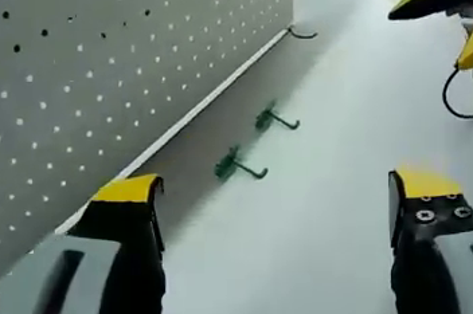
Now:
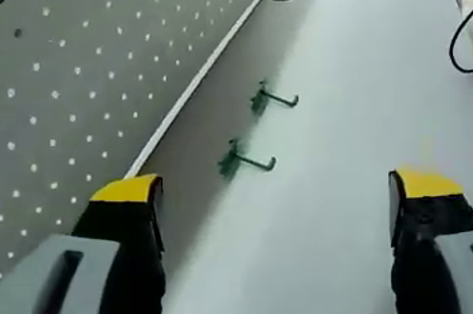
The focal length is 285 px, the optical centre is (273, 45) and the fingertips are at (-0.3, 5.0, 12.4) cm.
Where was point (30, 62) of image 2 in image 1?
[50, 58]
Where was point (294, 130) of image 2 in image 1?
[292, 149]
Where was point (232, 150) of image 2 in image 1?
[230, 155]
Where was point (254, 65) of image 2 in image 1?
[266, 90]
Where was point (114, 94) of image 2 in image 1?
[120, 101]
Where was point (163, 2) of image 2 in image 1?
[193, 21]
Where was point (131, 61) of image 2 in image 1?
[140, 74]
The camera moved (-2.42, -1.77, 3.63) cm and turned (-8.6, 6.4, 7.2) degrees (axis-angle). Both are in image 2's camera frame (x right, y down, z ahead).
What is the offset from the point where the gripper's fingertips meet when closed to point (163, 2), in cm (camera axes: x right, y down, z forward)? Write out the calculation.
Match in image 1: (193, 21)
Lens distortion: too large to triangulate
Estimated depth ≈ 25.7 cm
Right of the camera ≈ -10.6 cm
Down from the camera ≈ -4.1 cm
From the fingertips = (right, down, depth) − fingertips = (-10.6, -4.1, 25.7) − (-0.3, 5.0, 12.4) = (-10.3, -9.1, 13.3) cm
Would closing now pinch that exact spot? no
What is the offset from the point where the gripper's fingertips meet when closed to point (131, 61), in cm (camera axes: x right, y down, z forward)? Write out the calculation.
Match in image 1: (140, 74)
Lens distortion: too large to triangulate
Estimated depth ≈ 22.7 cm
Right of the camera ≈ -12.5 cm
Down from the camera ≈ 1.4 cm
From the fingertips = (right, down, depth) − fingertips = (-12.5, 1.4, 22.7) − (-0.3, 5.0, 12.4) = (-12.2, -3.6, 10.3) cm
Would closing now pinch that exact spot? no
